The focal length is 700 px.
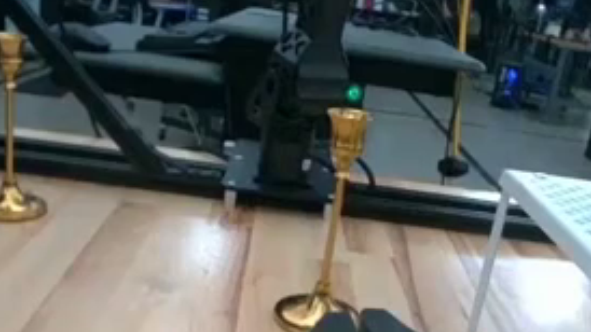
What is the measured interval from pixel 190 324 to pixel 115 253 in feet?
0.428

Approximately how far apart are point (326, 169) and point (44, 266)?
36.8cm

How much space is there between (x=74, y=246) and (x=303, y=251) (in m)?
0.204

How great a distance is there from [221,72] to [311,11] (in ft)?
1.600

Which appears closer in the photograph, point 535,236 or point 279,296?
point 279,296

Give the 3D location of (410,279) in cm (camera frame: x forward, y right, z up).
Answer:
(62.5, 10.3, -10.2)

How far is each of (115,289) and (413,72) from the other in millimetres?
767

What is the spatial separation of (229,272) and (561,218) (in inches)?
11.43

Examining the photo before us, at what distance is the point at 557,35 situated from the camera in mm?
4546

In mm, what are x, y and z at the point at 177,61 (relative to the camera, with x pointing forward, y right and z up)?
(1209, -200, 175)

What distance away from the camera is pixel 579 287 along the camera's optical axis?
65.0cm

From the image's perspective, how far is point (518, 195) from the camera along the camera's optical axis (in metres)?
0.452

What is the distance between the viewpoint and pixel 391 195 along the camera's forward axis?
81.5 centimetres

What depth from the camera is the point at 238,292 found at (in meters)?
0.553

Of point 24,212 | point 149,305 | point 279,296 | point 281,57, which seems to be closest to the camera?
point 149,305

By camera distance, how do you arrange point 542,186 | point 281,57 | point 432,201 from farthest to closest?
point 432,201
point 281,57
point 542,186

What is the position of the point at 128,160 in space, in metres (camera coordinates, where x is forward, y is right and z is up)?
(0.777, -0.184, 0.005)

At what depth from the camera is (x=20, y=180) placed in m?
0.743

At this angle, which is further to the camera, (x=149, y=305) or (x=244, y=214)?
(x=244, y=214)

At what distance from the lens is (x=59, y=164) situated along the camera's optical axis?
2.491ft

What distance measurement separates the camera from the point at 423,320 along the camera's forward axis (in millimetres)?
551

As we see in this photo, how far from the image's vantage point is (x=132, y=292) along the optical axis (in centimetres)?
52.8

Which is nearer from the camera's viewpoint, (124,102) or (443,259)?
(443,259)
